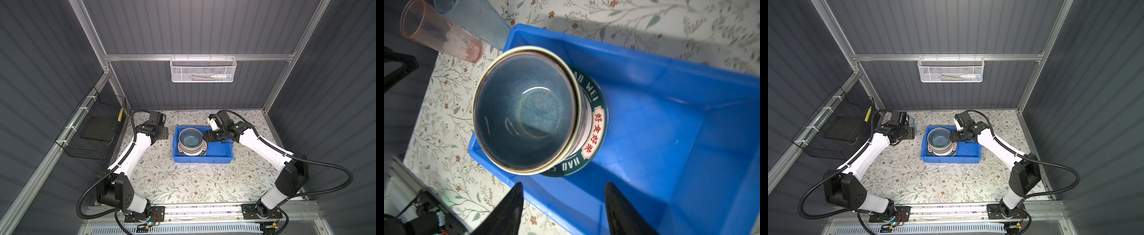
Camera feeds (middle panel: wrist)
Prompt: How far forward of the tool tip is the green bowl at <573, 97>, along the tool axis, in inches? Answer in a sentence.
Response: Along the tool axis, the green bowl at <573, 97> sits beyond the tool tip by 3.2 in.

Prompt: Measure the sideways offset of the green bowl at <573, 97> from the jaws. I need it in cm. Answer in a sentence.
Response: The arm's lateral step to align the jaws with the green bowl at <573, 97> is 1.1 cm right.

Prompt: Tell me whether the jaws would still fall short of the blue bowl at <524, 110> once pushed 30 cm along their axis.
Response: nope

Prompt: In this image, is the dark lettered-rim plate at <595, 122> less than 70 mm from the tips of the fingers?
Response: nope

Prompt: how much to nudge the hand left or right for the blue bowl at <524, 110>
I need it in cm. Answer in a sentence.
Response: Measured left/right from the fingertips, the blue bowl at <524, 110> sits 6.7 cm left.

